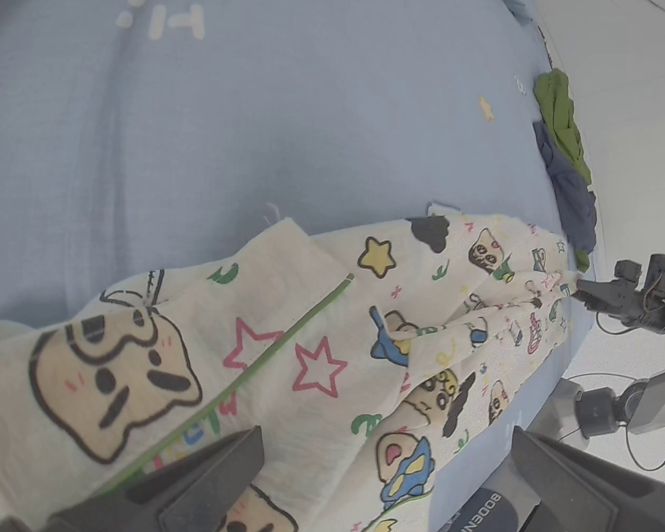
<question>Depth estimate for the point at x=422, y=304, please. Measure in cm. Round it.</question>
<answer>16 cm</answer>
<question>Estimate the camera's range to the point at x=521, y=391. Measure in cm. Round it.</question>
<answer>26 cm</answer>
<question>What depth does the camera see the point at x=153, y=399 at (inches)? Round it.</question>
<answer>3 in</answer>
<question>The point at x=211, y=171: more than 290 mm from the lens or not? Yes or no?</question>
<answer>no</answer>
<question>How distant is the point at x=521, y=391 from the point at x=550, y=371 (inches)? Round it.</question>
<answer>5 in</answer>
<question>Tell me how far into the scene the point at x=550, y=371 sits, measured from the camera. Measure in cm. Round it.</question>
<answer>33 cm</answer>
